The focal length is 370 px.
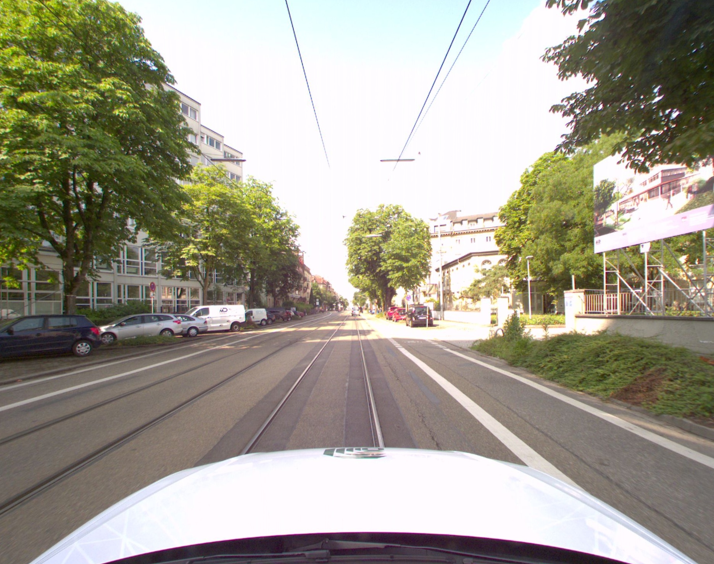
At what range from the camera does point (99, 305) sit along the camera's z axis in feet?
103

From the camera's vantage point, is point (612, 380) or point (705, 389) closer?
point (705, 389)

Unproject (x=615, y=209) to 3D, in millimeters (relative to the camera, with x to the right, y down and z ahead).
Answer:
(9527, -2599, 14137)

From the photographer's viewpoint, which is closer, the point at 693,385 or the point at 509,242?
the point at 693,385

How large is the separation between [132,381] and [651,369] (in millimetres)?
9850

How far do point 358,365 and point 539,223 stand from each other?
896 inches

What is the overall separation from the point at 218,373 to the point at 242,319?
1924 centimetres

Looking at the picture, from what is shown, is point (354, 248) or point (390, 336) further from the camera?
point (354, 248)

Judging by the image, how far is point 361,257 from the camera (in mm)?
52838

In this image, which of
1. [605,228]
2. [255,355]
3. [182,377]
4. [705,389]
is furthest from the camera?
[605,228]

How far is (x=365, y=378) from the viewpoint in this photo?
7915 millimetres

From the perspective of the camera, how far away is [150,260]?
3964 centimetres

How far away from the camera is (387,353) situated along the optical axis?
1211 centimetres

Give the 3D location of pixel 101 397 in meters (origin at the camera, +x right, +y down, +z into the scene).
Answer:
(-4.58, 2.04, 6.39)

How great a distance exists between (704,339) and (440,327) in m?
16.3

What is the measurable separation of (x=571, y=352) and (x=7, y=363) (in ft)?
51.5

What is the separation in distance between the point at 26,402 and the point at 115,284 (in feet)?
102

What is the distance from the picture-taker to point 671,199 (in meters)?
11.7

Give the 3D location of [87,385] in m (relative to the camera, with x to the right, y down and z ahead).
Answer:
(-5.65, 2.14, 7.46)

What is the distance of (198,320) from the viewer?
75.4 ft

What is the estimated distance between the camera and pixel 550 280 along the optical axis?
32.9 meters

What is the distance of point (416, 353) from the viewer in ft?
39.5

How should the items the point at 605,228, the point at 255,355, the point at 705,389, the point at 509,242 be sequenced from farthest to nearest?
1. the point at 509,242
2. the point at 605,228
3. the point at 255,355
4. the point at 705,389
